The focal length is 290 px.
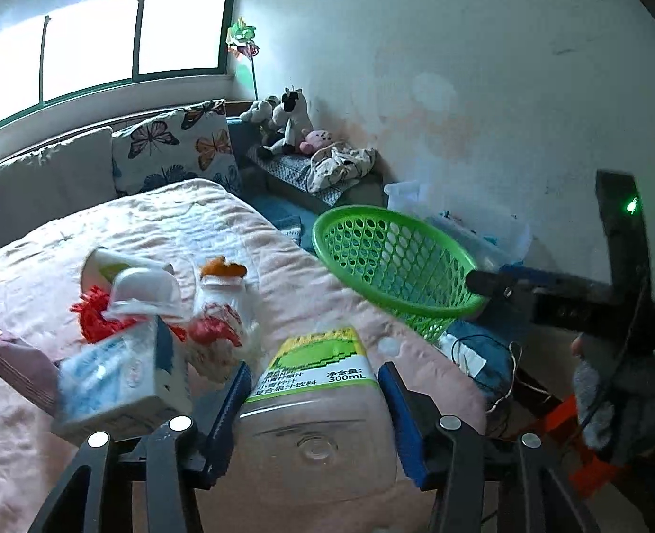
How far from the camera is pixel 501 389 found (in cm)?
58.4

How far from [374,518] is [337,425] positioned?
0.416ft

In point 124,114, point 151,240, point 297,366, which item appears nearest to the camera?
point 297,366

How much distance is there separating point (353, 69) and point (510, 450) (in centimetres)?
138.9

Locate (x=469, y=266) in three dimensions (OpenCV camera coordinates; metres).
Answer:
(0.234, -0.004, 0.443)

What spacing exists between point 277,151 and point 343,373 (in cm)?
135.4

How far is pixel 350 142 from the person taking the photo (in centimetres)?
125.8

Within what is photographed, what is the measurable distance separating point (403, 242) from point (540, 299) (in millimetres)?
411

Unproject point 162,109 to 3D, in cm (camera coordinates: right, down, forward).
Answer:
(-96.0, -96.7, 135.7)

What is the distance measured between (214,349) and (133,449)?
0.12 m

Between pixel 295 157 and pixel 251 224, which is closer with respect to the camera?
pixel 251 224

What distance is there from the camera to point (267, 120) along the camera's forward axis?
1.34m

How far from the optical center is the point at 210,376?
178 mm

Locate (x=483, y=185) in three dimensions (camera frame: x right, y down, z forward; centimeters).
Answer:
(53.9, -29.1, 88.2)

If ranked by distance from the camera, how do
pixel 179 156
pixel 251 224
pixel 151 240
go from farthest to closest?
pixel 179 156, pixel 251 224, pixel 151 240

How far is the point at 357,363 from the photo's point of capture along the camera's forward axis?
111mm

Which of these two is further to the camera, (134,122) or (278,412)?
(134,122)

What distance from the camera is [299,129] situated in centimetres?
127.0

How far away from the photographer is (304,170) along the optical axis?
1.20 meters

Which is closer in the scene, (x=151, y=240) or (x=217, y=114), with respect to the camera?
(x=151, y=240)

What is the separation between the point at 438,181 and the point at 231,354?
3.382 ft

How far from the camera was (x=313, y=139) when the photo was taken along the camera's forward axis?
4.053ft

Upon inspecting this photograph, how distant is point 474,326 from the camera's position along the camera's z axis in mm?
749
